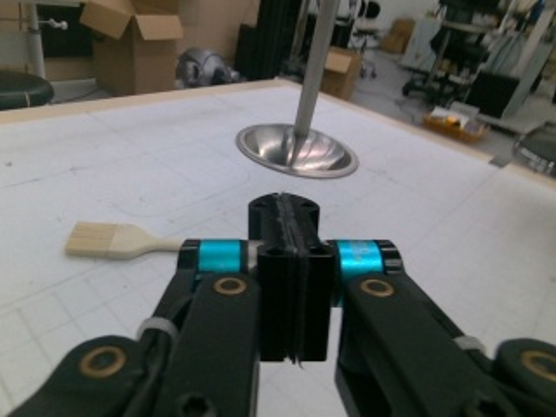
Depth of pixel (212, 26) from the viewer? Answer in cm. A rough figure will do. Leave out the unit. 296
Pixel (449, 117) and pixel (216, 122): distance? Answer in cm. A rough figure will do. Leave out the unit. 270
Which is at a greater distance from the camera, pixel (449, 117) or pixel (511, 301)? pixel (449, 117)
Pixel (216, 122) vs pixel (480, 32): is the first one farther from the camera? no
